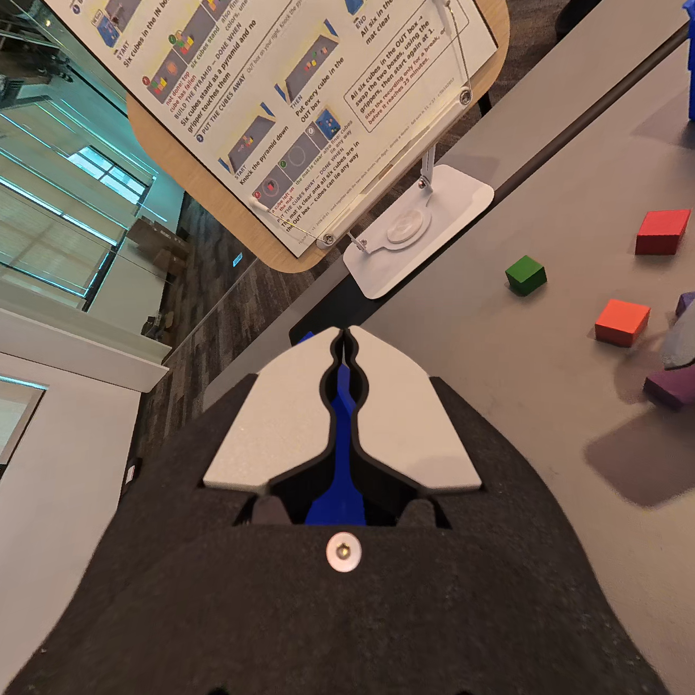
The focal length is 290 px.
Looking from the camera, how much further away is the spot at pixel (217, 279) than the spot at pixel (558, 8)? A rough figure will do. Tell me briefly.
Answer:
The gap is 1.7 m.
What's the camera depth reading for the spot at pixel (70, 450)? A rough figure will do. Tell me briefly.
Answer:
I'd estimate 2.3 m.
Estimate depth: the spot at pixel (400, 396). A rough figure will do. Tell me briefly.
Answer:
I'd estimate 0.1 m.
